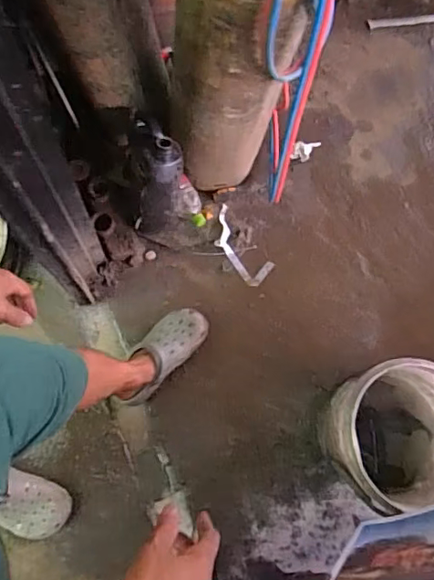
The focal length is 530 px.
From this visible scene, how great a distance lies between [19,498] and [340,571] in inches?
30.68

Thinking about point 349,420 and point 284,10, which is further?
point 349,420

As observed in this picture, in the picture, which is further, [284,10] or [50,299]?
[50,299]

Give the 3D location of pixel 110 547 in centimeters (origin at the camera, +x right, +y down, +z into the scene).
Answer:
(-24.6, 57.8, 132.0)

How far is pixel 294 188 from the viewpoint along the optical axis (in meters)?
1.56

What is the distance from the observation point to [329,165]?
5.180 ft

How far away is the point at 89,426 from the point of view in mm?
1382

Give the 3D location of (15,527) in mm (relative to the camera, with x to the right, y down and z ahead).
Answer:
(-459, 528, 1293)

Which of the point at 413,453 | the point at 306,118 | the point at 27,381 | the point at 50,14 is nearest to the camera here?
the point at 27,381

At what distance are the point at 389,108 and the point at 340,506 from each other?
1.14 metres

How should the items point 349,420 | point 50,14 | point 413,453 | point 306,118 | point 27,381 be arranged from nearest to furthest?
point 27,381
point 50,14
point 349,420
point 413,453
point 306,118

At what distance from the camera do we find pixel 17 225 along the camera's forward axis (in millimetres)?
781

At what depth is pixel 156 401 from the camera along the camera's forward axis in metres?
1.42

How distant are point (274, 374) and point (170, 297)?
0.34 m

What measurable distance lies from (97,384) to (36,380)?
1.022 ft

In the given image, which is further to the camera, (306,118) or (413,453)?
(306,118)

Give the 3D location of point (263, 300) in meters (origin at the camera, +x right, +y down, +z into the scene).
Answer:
(0.126, 0.021, 1.498)

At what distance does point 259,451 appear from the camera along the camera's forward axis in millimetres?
1397

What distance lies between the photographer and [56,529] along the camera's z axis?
4.306 feet

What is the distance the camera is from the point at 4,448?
2.135 feet

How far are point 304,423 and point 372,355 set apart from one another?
0.26 metres

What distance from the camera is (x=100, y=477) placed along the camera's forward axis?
1351 millimetres

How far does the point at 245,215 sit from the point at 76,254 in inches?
21.13
